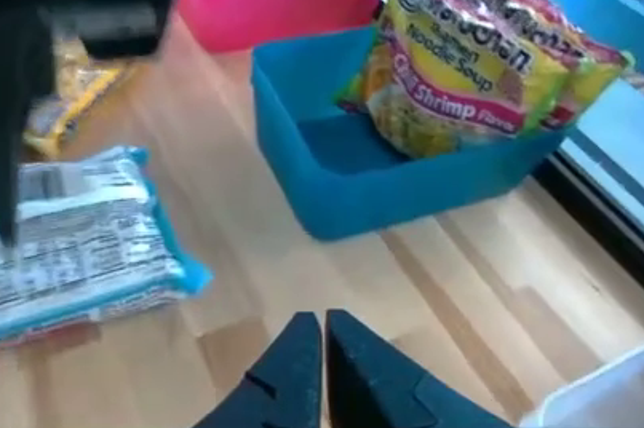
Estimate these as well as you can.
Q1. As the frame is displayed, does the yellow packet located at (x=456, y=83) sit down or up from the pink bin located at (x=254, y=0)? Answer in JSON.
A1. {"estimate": "down"}

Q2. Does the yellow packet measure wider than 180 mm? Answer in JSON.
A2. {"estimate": false}

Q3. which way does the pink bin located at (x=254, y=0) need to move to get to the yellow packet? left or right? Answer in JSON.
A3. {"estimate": "right"}

